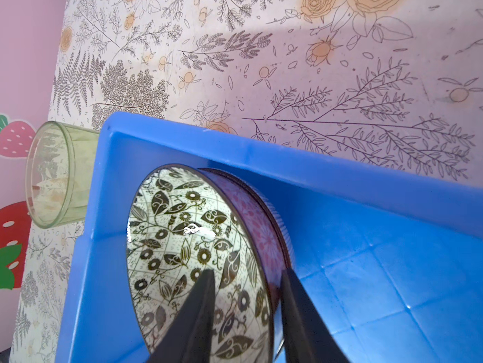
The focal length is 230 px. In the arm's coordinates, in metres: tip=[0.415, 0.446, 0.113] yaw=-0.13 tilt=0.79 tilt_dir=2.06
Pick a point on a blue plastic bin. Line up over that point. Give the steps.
Blue plastic bin: pixel (438, 270)
Going straight down, the gripper lands at: (305, 241)
Error right in the picture ≈ 0.075 m
Error up in the picture ≈ -0.008 m
Picture right, in the arm's axes = (cos(yaw), sin(yaw)) = (cos(-0.13), sin(-0.13)) = (0.992, -0.130)
Picture up, in the arm's axes = (-sin(yaw), cos(yaw)) = (0.130, 0.992)
Move = error right × picture right + error up × picture up = 0.075 × (0.992, -0.130) + (-0.008) × (0.130, 0.992) = (0.073, -0.018) m
Goal = tip + move = (0.415, 0.446) + (0.073, -0.018) = (0.488, 0.428) m
Distance to move = √(0.073² + (-0.018)²) = 0.075 m
Lined up to begin with (within 0.02 m)? 0.075 ≥ 0.02, so no
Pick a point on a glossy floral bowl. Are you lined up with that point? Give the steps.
Glossy floral bowl: pixel (201, 221)
Going straight down, the gripper lands at: (305, 241)
Error right in the picture ≈ -0.067 m
Error up in the picture ≈ 0.013 m
Picture right, in the arm's axes = (cos(yaw), sin(yaw)) = (cos(-0.13), sin(-0.13)) = (0.992, -0.130)
Picture up, in the arm's axes = (-sin(yaw), cos(yaw)) = (0.130, 0.992)
Move = error right × picture right + error up × picture up = -0.067 × (0.992, -0.130) + 0.013 × (0.130, 0.992) = (-0.065, 0.022) m
Goal = tip + move = (0.415, 0.446) + (-0.065, 0.022) = (0.350, 0.468) m
Distance to move = √((-0.065)² + 0.022²) = 0.069 m
Lined up (within 0.02 m)? 0.069 ≥ 0.02, so no
